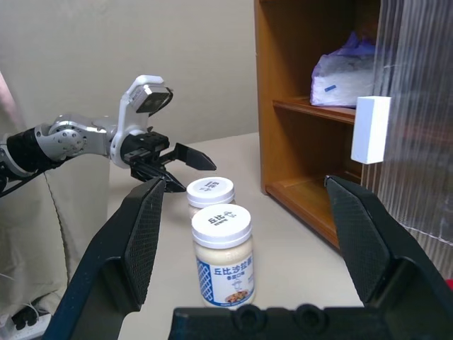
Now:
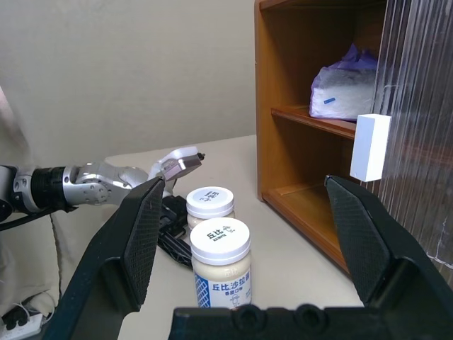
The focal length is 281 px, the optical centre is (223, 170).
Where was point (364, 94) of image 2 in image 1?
[365, 80]
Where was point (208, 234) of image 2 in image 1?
[209, 219]
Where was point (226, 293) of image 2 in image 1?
[228, 278]
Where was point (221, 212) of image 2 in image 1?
[221, 200]
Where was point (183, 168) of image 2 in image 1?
moved
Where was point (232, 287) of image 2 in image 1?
[234, 271]
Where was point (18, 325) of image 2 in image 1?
[27, 325]
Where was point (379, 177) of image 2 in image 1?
[381, 159]
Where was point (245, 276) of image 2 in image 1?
[247, 261]
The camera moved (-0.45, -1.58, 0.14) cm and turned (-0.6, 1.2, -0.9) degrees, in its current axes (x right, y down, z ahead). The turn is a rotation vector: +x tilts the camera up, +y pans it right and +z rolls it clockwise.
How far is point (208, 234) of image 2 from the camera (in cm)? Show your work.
Same point in image 1: (209, 219)
Lens distortion: small
With the camera's turn undone = (209, 219) rotated by (0.6, -1.2, 0.9) degrees = (202, 216)
Parallax in y = 216 - 234 = -18 px
Pixels from centre = 216 - 170 = 46 px
Depth = (focal length · move down - pixels from centre · move ahead) / parallax = (281 · (-1.58) - 46 · 0.14) / (-18) = (-443.98 - 6.44) / (-18) = -450.42 / (-18) = 25.0 cm
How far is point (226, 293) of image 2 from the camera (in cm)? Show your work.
Same point in image 1: (228, 278)
Lens distortion: small
With the camera's turn undone = (228, 278) rotated by (0.6, -1.2, 0.9) degrees = (220, 275)
Parallax in y = 275 - 293 = -18 px
Pixels from centre = 275 - 170 = 105 px
Depth = (focal length · move down - pixels from centre · move ahead) / parallax = (281 · (-1.58) - 105 · 0.14) / (-18) = (-443.98 - 14.7) / (-18) = -458.68 / (-18) = 25.5 cm
